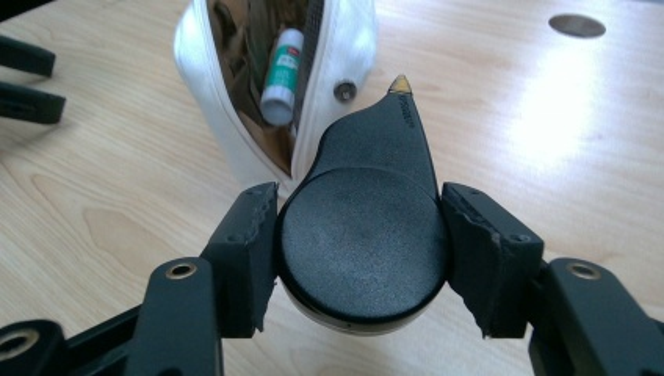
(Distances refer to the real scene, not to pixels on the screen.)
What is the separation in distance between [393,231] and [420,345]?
9.8cm

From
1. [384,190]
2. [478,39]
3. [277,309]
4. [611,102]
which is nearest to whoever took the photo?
[384,190]

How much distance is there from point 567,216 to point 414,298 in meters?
0.168

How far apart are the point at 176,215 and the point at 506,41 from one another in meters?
0.321

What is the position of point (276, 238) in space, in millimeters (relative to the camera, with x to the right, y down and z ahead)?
(-14, 13, 86)

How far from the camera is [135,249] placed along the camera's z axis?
0.632ft

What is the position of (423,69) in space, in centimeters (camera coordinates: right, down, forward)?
(8.0, -10.2, 29.4)

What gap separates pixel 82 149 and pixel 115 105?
0.166ft

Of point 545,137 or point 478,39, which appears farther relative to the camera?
point 478,39

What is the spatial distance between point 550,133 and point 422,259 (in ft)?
0.698

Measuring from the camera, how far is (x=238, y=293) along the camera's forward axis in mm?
69

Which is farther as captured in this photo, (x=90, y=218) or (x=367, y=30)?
(x=90, y=218)

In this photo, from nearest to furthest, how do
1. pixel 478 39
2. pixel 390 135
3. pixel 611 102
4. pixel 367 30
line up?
1. pixel 390 135
2. pixel 367 30
3. pixel 611 102
4. pixel 478 39

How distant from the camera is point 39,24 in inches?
14.72

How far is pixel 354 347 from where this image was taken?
0.157 m

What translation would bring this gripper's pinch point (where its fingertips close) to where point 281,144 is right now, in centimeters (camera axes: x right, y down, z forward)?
(-3.4, -2.8, 5.9)

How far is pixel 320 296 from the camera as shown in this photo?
0.254 feet

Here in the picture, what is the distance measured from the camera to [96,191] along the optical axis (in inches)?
8.69

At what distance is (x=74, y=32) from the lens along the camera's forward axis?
0.360 m

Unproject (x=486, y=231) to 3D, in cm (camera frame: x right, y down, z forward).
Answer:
(3.3, 0.9, 7.2)

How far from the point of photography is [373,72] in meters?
0.293

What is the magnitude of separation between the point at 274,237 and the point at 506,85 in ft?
0.866

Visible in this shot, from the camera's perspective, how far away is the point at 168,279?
63mm

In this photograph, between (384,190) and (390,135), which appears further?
(390,135)

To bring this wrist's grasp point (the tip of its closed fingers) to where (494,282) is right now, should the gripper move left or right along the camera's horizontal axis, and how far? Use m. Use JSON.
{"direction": "right", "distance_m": 0.025}

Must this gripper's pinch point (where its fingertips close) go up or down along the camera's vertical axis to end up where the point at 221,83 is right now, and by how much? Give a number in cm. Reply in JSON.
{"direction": "up", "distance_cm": 5.0}

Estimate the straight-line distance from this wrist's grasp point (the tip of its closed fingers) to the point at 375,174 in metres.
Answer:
0.023
